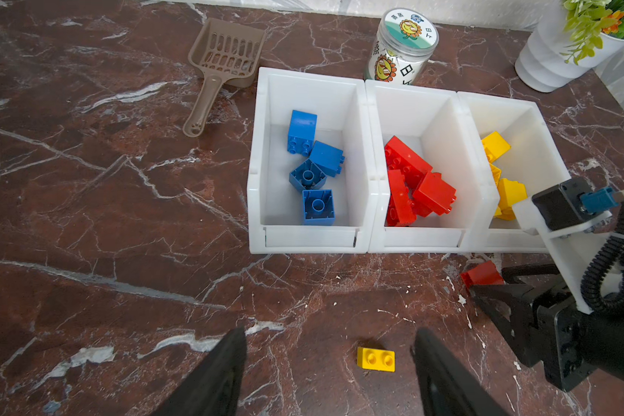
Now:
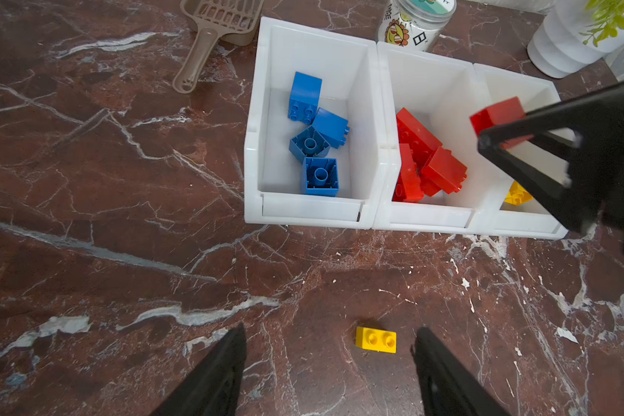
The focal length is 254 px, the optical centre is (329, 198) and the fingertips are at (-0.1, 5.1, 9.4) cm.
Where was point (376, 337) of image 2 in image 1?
[375, 357]
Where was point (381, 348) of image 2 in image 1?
[381, 367]
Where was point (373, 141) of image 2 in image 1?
[364, 173]
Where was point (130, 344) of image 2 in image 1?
[150, 371]
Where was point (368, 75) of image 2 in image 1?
[358, 111]
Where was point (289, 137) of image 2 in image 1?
[288, 170]
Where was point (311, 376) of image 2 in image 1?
[315, 396]
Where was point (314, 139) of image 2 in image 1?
[311, 171]
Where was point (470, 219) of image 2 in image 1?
[461, 239]
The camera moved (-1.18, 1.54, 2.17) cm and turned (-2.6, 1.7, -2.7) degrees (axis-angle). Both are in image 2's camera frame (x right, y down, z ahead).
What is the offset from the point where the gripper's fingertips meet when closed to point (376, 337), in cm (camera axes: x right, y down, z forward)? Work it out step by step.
Same point in image 1: (375, 357)
Lens distortion: small
Without the rotation = (375, 357) rotated by (2.6, -1.7, 2.7) degrees = (359, 342)
Disparity in x = 359 − 376 = -17 px
Pixels from centre = 359 − 329 = 30 px
Depth = (focal length × move right − pixels from centre × move ahead) / disparity = (254 × (-1.18) − 30 × 2.17) / (-17) = (-299.72 − 65.1) / (-17) = -364.82 / (-17) = 21.5 cm
Right of the camera ≈ 4.0 cm
Down from the camera ≈ 11.1 cm
Offset = (right, down, depth) − fingertips = (4.0, 11.1, 21.5) − (-0.1, 5.1, 9.4) = (4.1, 6.0, 12.1) cm
Between the fingers? no
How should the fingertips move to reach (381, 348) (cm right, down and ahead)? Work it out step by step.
Same point in image 1: (381, 367)
Lens distortion: small
Without the rotation = (381, 367) rotated by (2.6, -1.7, 2.7) degrees = (364, 352)
Disparity in x = 364 − 381 = -17 px
Pixels from centre = 364 − 329 = 35 px
Depth = (focal length × move right − pixels from centre × move ahead) / disparity = (254 × (-1.18) − 35 × 2.17) / (-17) = (-299.72 − 75.95) / (-17) = -375.67 / (-17) = 22.1 cm
Right of the camera ≈ 4.5 cm
Down from the camera ≈ 12.3 cm
Offset = (right, down, depth) − fingertips = (4.5, 12.3, 22.1) − (-0.1, 5.1, 9.4) = (4.6, 7.2, 12.7) cm
Between the fingers? no
